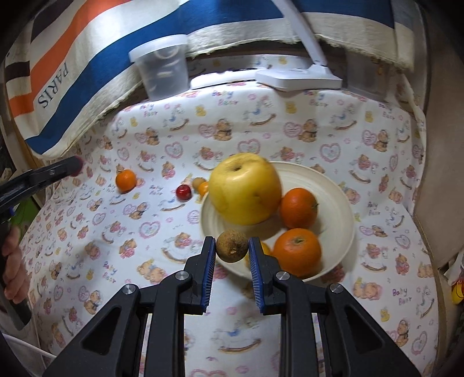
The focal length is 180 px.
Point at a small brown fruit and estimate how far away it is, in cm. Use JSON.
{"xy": [232, 246], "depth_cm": 11.4}
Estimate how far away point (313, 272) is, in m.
0.154
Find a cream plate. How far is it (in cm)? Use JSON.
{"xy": [333, 203], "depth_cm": 21.9}
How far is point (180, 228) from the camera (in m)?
0.235
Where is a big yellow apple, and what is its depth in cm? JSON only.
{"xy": [245, 188], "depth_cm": 17.6}
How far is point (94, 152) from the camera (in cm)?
32.4
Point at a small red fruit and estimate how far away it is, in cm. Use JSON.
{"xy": [183, 192], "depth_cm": 26.7}
